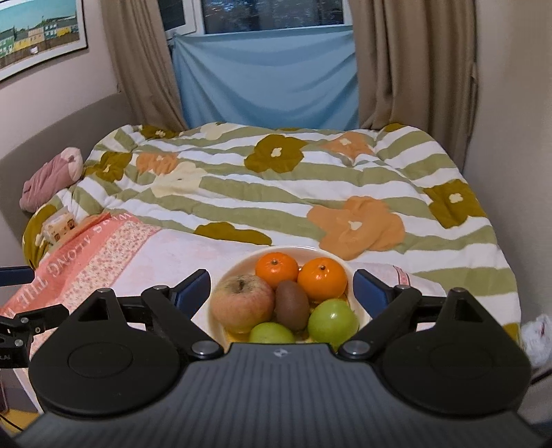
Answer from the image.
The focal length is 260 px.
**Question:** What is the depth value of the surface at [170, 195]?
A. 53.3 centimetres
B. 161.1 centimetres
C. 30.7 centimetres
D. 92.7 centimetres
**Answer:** D

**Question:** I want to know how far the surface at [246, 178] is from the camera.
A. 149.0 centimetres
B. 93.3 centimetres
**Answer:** B

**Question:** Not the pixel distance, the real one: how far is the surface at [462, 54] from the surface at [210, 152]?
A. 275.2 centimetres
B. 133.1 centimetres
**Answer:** B

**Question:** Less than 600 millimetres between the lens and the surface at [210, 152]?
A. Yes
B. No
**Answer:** B

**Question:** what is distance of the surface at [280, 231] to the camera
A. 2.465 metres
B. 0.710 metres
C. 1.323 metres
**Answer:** B

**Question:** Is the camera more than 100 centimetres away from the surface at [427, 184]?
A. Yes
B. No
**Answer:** B

